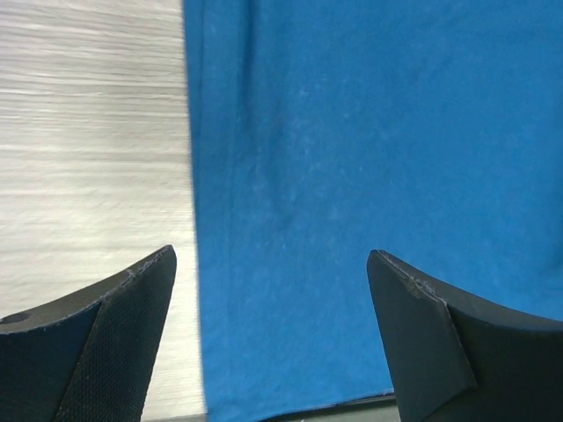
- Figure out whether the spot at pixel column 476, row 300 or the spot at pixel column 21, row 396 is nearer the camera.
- It's the spot at pixel column 21, row 396.
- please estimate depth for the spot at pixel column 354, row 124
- I'd estimate 27.2 centimeters.
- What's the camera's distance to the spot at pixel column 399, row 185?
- Somewhere near 29.3 centimeters.
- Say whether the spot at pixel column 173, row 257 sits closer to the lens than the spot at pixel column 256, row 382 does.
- yes
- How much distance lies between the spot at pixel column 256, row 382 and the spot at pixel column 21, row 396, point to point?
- Straight line: 27.8 centimeters.
